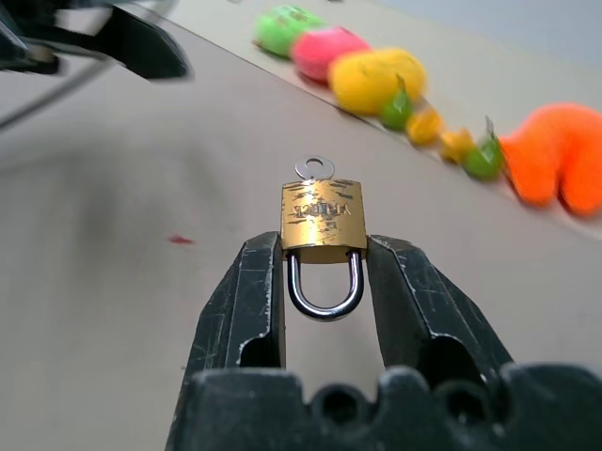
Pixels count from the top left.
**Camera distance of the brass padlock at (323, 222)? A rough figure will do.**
Roughly 10 cm.

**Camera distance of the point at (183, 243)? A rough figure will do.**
Roughly 23 cm.

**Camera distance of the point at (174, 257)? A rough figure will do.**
Roughly 22 cm.

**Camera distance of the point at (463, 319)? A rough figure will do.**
Roughly 7 cm.

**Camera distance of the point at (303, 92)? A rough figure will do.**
Roughly 40 cm.

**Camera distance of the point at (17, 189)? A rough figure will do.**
Roughly 25 cm.

